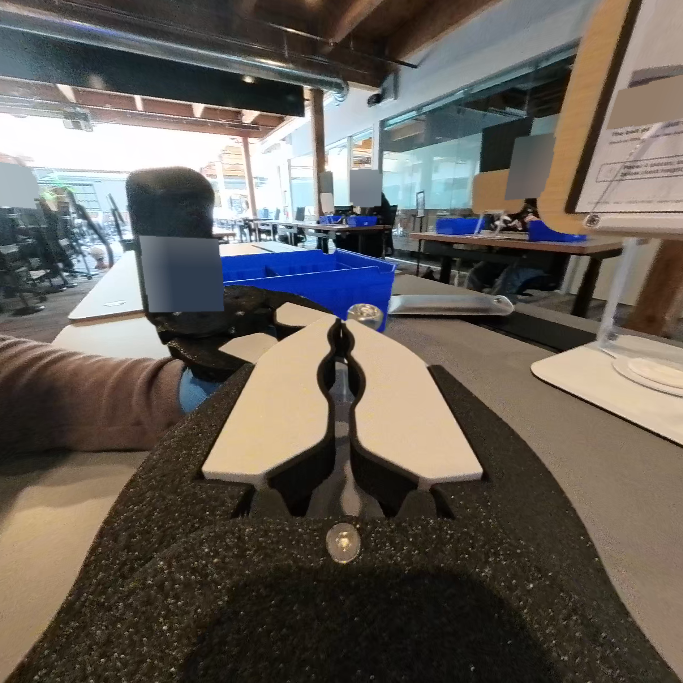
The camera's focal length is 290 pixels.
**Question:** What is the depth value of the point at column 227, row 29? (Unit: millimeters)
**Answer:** The camera's distance to the point at column 227, row 29 comes out to 3788 mm.

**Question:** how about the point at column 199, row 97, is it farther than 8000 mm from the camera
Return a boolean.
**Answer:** False

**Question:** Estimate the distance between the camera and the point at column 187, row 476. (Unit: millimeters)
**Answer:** The point at column 187, row 476 sits 63 mm from the camera.

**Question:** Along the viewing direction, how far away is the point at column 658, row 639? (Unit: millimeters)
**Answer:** The distance from the camera to the point at column 658, row 639 is 124 mm.

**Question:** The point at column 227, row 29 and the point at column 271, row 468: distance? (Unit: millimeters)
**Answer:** The point at column 227, row 29 and the point at column 271, row 468 sit about 5682 mm from each other.

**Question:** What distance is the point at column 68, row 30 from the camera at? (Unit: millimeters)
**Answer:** The point at column 68, row 30 appears at a camera distance of 3064 mm.

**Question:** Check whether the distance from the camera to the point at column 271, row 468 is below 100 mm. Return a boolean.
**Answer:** True

